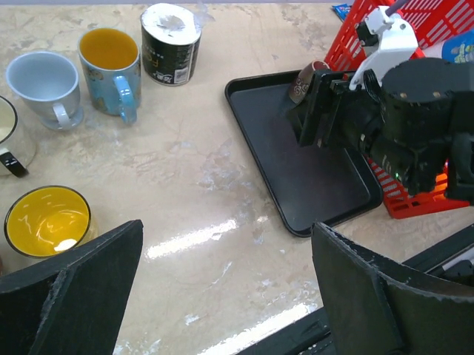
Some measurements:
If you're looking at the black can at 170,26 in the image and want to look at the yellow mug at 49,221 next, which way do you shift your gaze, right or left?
Left
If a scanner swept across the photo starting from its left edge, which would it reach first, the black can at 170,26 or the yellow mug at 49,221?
The yellow mug
